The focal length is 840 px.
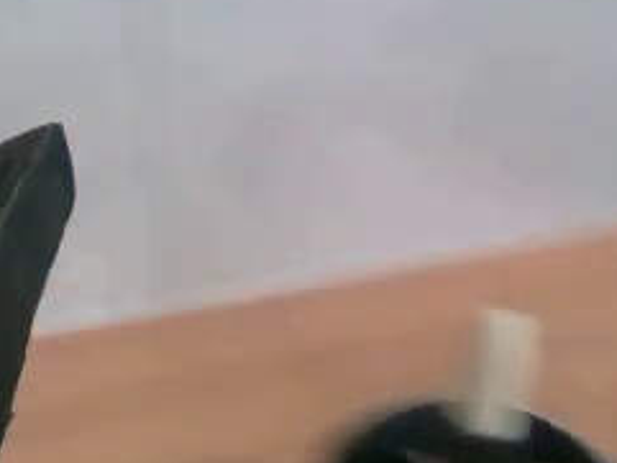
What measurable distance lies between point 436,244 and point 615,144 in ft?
0.84

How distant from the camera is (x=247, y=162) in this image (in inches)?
32.24

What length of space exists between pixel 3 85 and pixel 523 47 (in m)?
0.52

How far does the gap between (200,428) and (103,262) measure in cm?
21.1

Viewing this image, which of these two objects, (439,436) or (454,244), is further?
(454,244)

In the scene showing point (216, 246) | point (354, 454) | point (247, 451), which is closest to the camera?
point (354, 454)

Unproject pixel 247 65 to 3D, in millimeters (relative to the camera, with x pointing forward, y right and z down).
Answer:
(769, -56, -155)

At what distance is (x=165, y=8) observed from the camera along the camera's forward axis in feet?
2.35

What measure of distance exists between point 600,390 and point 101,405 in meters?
0.45

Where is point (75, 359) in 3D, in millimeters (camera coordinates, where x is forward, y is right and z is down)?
(764, -209, 114)

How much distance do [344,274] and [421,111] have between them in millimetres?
200

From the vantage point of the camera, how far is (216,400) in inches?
28.51

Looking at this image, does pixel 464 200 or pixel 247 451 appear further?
pixel 464 200

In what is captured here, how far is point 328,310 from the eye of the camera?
2.835ft

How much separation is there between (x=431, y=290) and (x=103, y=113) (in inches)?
15.74

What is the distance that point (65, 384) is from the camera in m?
0.73

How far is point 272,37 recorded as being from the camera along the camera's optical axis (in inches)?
30.08

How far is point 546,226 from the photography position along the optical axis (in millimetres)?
1022

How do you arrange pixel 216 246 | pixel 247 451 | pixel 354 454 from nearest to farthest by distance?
pixel 354 454 → pixel 247 451 → pixel 216 246

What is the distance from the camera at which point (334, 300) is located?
2.907 feet

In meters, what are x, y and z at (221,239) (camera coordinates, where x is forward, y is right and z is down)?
(0.852, -0.087, 0.006)

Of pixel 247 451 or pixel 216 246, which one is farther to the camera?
pixel 216 246

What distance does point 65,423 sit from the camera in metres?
0.69
